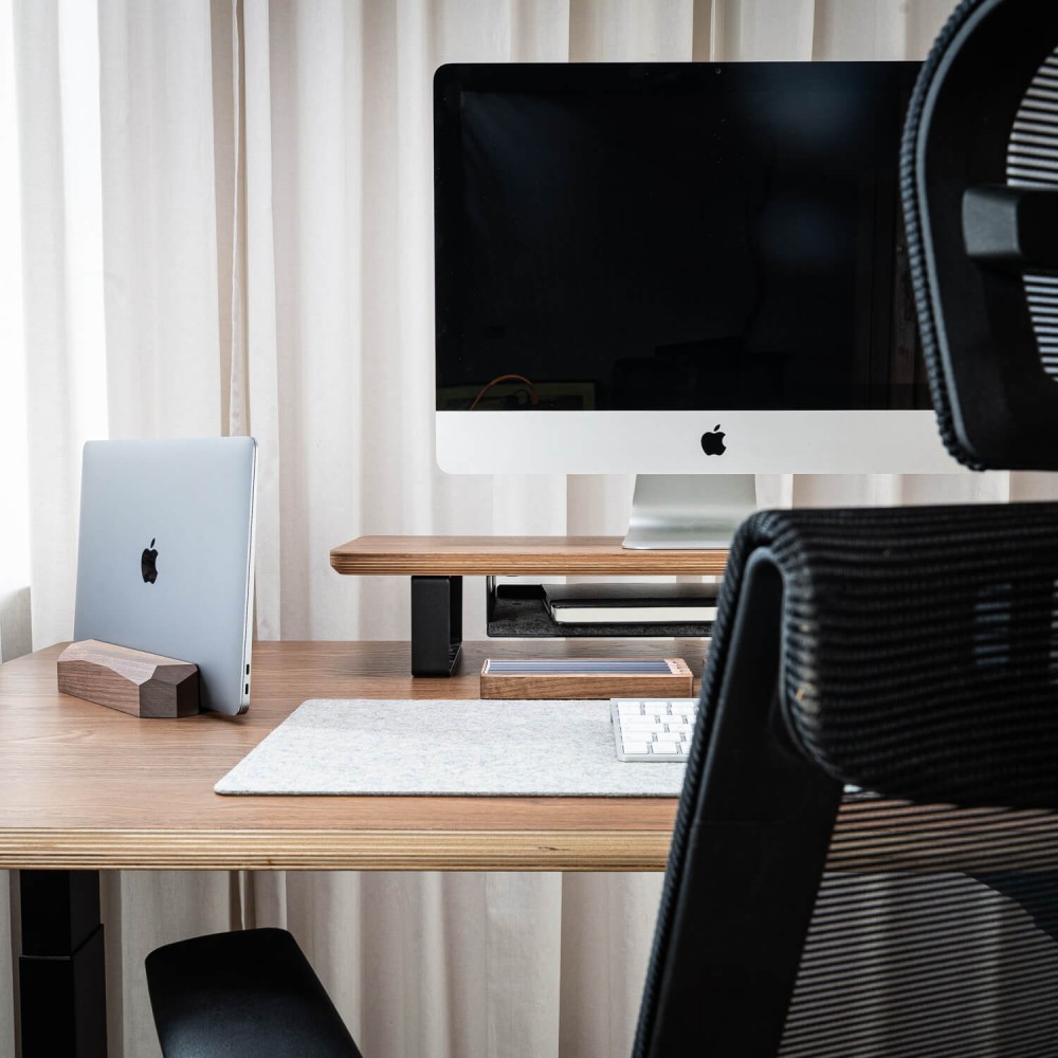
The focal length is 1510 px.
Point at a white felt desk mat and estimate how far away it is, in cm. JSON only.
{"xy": [449, 752], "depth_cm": 109.2}
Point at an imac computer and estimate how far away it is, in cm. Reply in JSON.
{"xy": [675, 278], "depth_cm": 139.9}
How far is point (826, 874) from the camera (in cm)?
72.9
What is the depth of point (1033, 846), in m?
0.73
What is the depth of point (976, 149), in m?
0.69
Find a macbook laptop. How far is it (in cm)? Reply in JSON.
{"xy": [171, 555], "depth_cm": 124.7}
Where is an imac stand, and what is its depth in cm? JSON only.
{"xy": [689, 510], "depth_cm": 142.9}
